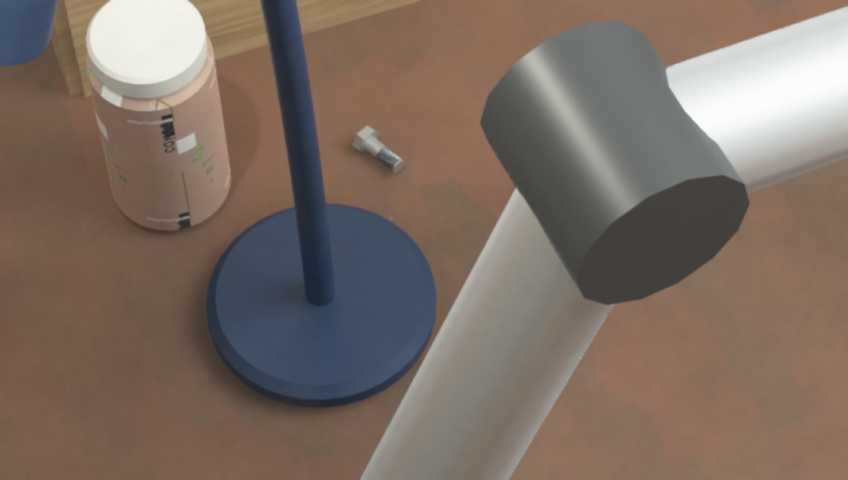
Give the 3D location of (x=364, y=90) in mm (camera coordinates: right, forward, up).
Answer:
(-31, 1362, 77)

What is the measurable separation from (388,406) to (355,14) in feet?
0.77

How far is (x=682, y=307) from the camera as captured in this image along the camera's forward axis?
4.225 ft

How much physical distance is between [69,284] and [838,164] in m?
0.39

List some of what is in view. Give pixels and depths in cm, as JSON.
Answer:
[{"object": "bolt", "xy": [376, 148], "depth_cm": 133.0}]

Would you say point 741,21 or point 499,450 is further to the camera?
point 741,21

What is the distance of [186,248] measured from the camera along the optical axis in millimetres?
1312

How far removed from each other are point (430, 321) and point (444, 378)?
0.30 meters

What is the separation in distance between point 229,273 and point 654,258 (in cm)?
42.7

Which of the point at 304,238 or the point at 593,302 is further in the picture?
the point at 304,238

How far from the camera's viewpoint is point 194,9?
123.3 cm

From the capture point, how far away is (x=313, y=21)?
137.7cm

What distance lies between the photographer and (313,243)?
4.015 ft

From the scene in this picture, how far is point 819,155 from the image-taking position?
0.91 meters

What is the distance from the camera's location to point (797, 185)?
4.347ft

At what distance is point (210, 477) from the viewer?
124.2 centimetres

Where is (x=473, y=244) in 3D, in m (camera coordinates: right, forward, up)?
(0.025, 1.310, -0.002)

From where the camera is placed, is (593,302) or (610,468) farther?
(610,468)
